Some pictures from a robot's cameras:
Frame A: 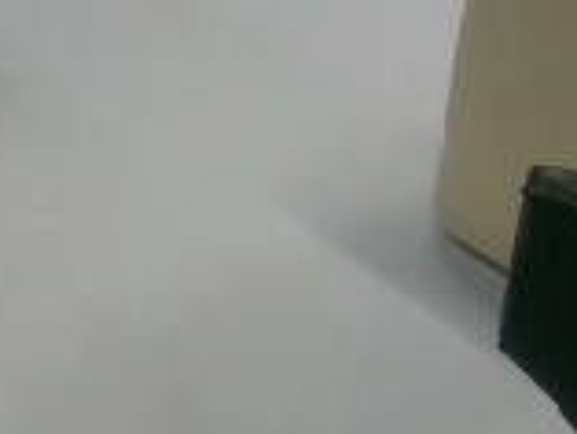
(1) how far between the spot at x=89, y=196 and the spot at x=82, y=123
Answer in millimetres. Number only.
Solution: 57
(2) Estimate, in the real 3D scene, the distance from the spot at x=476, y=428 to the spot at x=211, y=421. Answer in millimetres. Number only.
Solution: 74
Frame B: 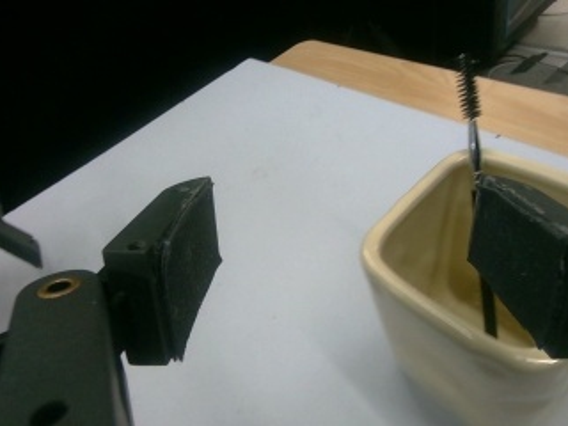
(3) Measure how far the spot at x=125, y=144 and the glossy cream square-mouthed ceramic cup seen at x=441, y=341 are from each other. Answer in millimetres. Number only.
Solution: 493
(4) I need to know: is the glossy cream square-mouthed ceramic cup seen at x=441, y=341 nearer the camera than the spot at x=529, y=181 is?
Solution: Yes.
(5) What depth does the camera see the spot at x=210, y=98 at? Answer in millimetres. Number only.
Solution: 538
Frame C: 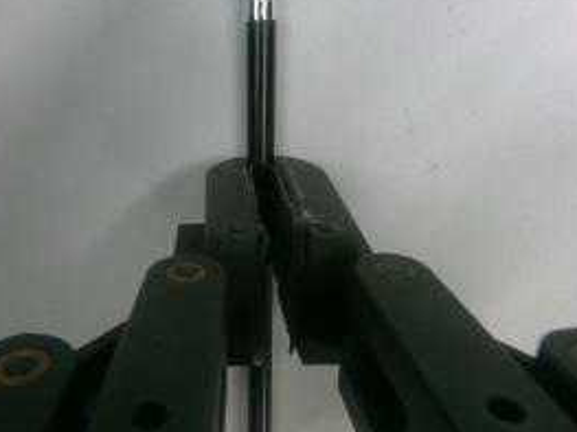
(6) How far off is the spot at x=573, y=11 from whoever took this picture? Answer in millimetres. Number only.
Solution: 106
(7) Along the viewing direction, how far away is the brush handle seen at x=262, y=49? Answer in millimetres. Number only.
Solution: 98
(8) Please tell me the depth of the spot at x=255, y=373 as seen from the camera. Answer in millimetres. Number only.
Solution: 109
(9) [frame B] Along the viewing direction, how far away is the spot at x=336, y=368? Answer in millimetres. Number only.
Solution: 233
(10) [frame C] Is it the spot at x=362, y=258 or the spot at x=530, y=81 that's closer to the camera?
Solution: spot at x=362, y=258
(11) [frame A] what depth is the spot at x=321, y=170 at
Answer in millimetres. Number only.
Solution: 332
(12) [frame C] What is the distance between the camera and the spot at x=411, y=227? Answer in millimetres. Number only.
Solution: 113
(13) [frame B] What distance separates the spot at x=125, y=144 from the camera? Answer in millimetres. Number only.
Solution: 525
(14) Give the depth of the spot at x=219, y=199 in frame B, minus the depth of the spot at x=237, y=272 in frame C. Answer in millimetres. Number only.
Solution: 314
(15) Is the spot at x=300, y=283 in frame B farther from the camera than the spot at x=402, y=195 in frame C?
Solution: Yes.
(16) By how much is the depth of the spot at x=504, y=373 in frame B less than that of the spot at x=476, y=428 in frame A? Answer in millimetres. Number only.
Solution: 120
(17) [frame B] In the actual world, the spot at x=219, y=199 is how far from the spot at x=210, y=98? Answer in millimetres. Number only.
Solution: 214
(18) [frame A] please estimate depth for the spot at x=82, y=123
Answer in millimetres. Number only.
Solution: 359
